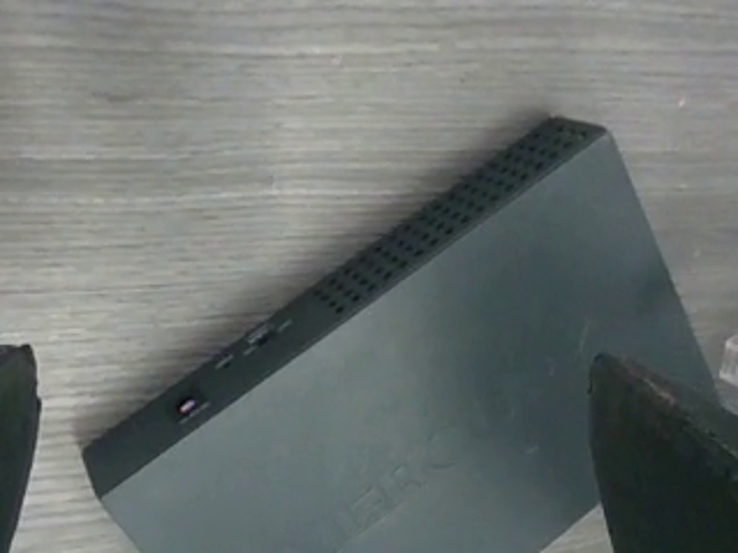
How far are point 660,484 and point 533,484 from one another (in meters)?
0.169

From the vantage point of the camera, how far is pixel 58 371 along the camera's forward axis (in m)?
0.243

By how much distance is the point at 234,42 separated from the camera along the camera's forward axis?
0.239 m

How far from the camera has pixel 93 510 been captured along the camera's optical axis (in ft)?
0.842

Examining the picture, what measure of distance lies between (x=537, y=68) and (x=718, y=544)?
0.637ft

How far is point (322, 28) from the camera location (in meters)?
0.248

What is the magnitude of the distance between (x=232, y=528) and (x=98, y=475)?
0.116ft

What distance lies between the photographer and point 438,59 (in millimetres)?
263

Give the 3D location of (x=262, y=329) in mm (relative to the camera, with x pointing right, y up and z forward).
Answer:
(-28, -14, 258)

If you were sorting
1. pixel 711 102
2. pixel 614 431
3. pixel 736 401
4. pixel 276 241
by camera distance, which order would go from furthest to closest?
1. pixel 736 401
2. pixel 711 102
3. pixel 276 241
4. pixel 614 431

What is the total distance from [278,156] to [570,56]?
0.089m

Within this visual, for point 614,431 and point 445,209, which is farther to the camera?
point 445,209

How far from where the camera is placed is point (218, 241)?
0.824ft

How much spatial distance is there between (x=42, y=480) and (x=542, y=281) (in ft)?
0.452

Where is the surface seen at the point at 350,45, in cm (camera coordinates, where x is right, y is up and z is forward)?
(-0.5, 5.9, 25.2)

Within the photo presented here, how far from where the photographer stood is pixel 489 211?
0.256 m

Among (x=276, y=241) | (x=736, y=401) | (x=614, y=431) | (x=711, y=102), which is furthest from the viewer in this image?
(x=736, y=401)

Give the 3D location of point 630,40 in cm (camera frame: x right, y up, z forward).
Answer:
(7.4, 6.7, 28.6)

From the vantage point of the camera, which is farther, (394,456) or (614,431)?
(394,456)

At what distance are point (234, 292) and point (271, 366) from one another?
2.5 cm

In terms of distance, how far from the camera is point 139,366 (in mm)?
251

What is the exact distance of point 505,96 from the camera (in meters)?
0.274

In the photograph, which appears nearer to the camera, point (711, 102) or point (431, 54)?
point (431, 54)
